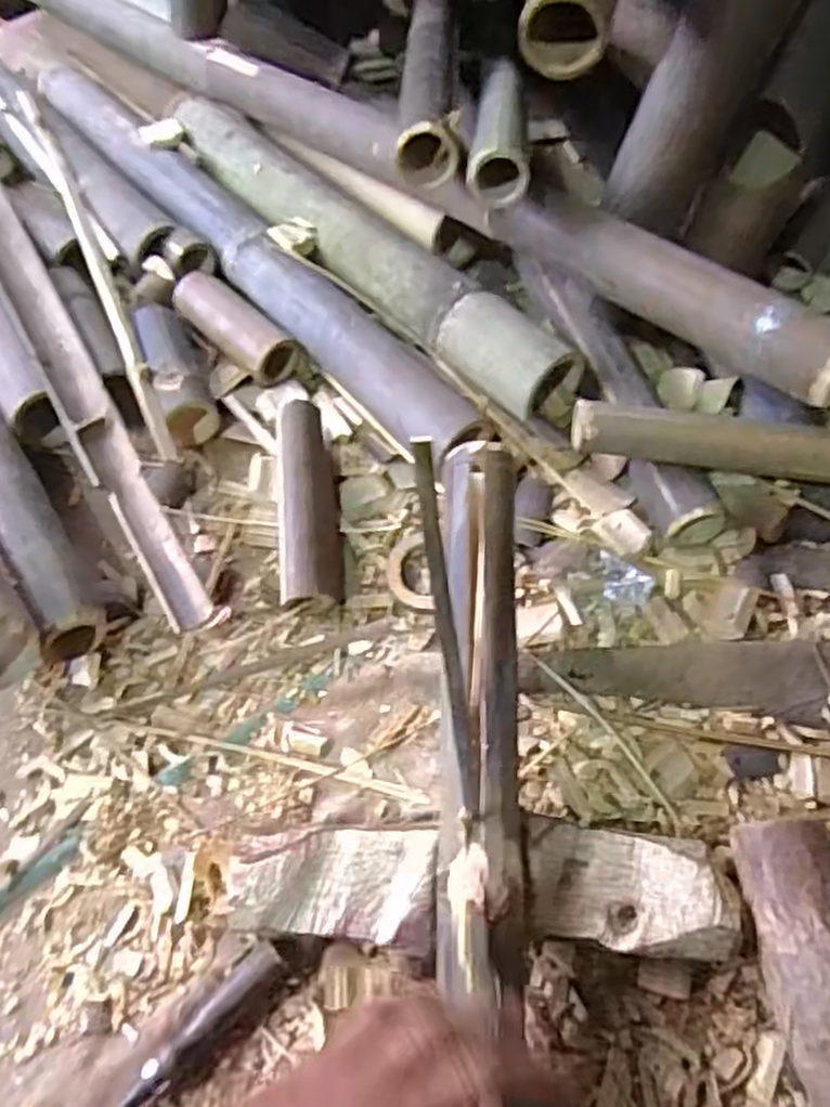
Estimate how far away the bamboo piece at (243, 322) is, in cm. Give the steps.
Edges: (181, 278), (291, 375)
Actual span ≈ 15.3 cm
Span in the image = √((291 − 181)² + (375 − 278)²) = 147 px
Focal length ≈ 790 px
Depth = focal length × actual span ÷ span in the image = 790 × 15.3 ÷ 147 = 82.2 cm
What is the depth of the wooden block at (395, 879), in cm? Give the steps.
Edges: (226, 889), (737, 892)
Actual span ≈ 34.2 cm
Span in the image = √((737 − 226)² + (892 − 889)²) = 511 px
Depth = focal length × actual span ÷ span in the image = 790 × 34.2 ÷ 511 = 52.9 cm
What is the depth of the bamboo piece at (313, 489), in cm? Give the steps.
Edges: (305, 400), (311, 600)
Actual span ≈ 17.9 cm
Span in the image = √((311 − 305)² + (600 − 400)²) = 200 px
Depth = focal length × actual span ÷ span in the image = 790 × 17.9 ÷ 200 = 70.7 cm
